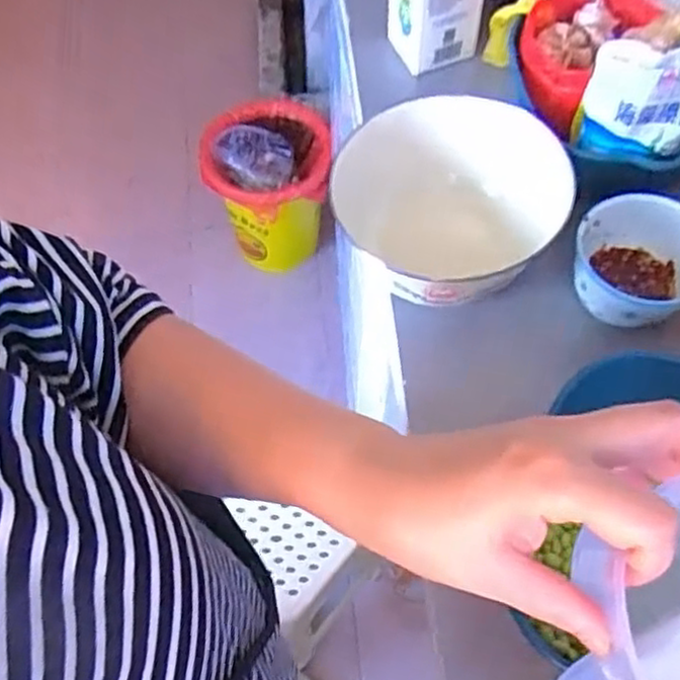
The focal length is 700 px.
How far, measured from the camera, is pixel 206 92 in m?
1.905

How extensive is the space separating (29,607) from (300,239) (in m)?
1.324

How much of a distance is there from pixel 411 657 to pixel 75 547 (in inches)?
42.20

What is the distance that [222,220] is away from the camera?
6.081 feet

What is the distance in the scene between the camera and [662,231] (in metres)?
0.653

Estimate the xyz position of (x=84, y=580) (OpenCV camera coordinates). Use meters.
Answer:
(-0.082, 0.078, 0.212)

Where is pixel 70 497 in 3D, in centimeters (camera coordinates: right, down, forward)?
(-9.0, 5.3, 22.5)

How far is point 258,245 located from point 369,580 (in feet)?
2.386

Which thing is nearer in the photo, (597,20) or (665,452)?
(665,452)

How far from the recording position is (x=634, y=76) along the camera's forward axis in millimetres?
620

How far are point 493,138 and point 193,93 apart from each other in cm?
141.0

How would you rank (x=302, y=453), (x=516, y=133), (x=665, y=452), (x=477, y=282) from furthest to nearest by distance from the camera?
(x=516, y=133)
(x=477, y=282)
(x=302, y=453)
(x=665, y=452)

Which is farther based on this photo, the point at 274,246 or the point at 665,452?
the point at 274,246

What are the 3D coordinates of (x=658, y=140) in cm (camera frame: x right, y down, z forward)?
(26.6, -15.7, 65.3)

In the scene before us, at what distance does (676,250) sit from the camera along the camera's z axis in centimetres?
65.8

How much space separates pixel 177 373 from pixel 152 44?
1.911 metres

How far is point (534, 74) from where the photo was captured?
0.709 m

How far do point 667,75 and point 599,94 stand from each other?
5.1 cm

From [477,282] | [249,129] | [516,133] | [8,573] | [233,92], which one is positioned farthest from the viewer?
[233,92]

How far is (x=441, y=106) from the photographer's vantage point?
0.679m

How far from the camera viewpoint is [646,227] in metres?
0.656

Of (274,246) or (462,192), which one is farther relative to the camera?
(274,246)

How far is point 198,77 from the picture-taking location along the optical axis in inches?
76.13
